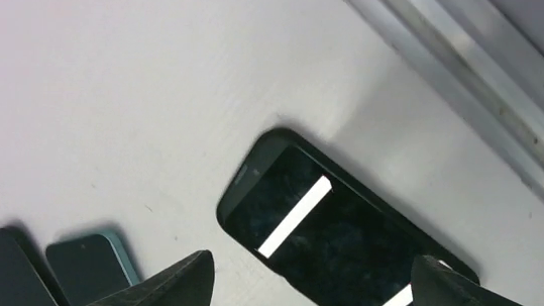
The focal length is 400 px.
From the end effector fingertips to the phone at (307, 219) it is 8.1 cm.
